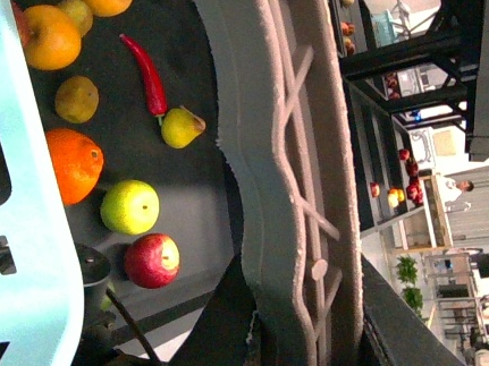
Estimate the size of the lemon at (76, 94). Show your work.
Physical span ≈ 6.3 cm
Edge pixels: (76, 76), (76, 122)
Apparent span = 122 - 76 = 46 px
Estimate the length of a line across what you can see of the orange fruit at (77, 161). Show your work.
Physical span ≈ 8.3 cm
Edge pixels: (70, 130), (86, 195)
Apparent span = √((86 - 70)² + (195 - 130)²) = 67 px
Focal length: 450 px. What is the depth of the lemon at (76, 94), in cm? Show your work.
Distance = focal length · physical span / apparent span = 450 · 6.3 / 46 = 61.6 cm
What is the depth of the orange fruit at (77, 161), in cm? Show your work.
Distance = focal length · physical span / apparent span = 450 · 8.3 / 67 = 55.7 cm
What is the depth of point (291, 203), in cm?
6.3
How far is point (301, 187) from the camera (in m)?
0.066
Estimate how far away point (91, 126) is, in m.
0.659
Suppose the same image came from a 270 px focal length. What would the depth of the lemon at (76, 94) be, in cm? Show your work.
Distance = focal length · physical span / apparent span = 270 · 6.3 / 46 = 37.0 cm
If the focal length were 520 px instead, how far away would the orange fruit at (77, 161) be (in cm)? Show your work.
Distance = focal length · physical span / apparent span = 520 · 8.3 / 67 = 64.4 cm
